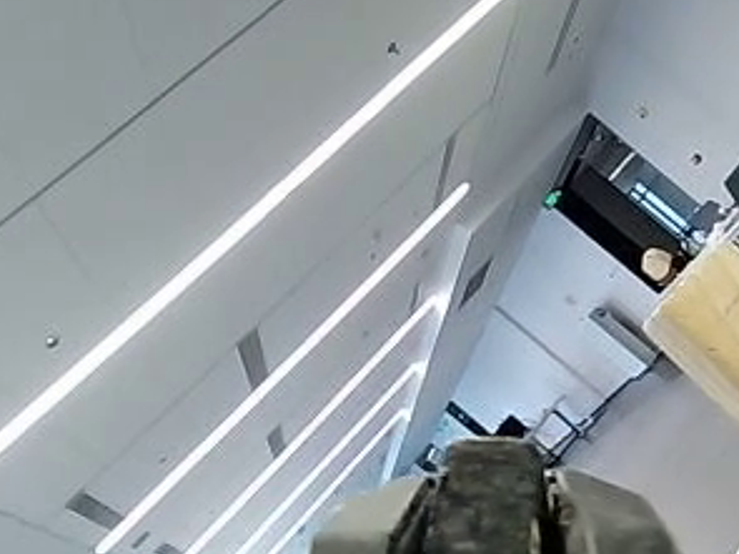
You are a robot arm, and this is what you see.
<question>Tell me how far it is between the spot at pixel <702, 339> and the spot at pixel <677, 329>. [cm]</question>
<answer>Roughly 0.8 centimeters.</answer>
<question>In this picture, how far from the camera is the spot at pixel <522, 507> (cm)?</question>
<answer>Roughly 8.6 centimeters.</answer>
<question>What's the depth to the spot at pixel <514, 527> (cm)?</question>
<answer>Roughly 8.3 centimeters.</answer>
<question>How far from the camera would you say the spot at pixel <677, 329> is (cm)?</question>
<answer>Roughly 20.8 centimeters.</answer>
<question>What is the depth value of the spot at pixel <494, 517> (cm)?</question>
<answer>Roughly 8.5 centimeters.</answer>
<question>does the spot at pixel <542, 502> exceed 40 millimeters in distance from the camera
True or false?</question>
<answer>True.</answer>
